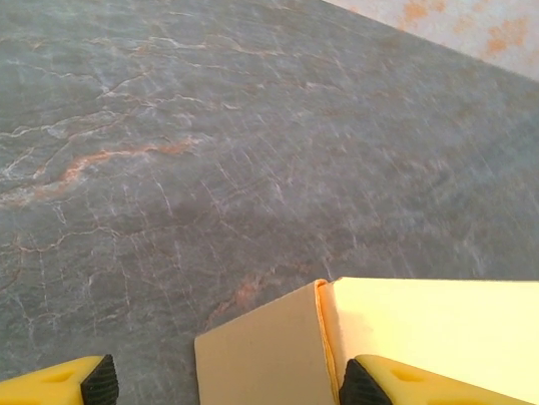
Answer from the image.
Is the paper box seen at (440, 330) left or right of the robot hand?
right
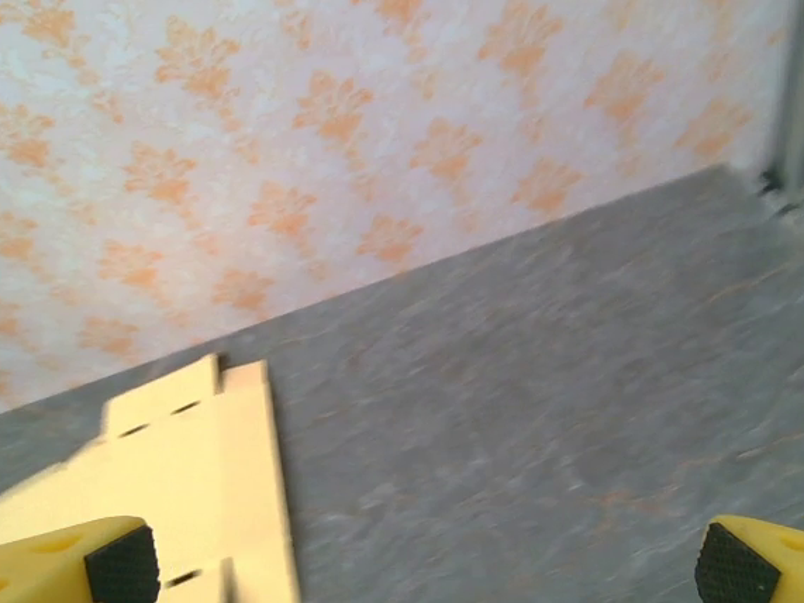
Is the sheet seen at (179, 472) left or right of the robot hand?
left
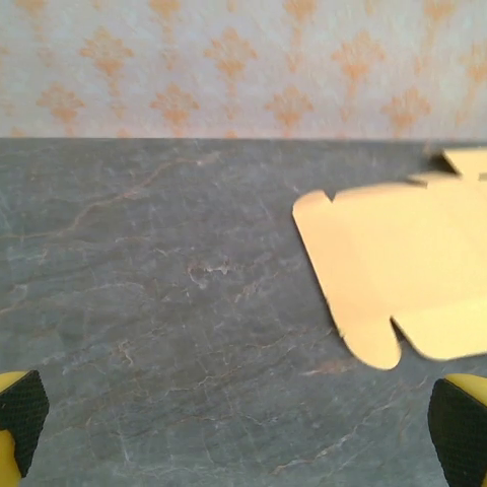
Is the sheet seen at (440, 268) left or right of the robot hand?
right
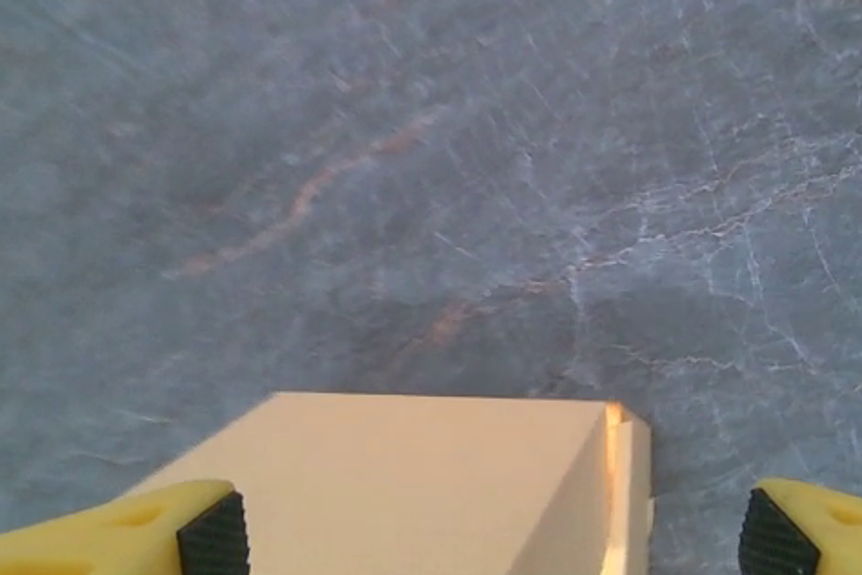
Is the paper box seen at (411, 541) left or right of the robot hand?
left
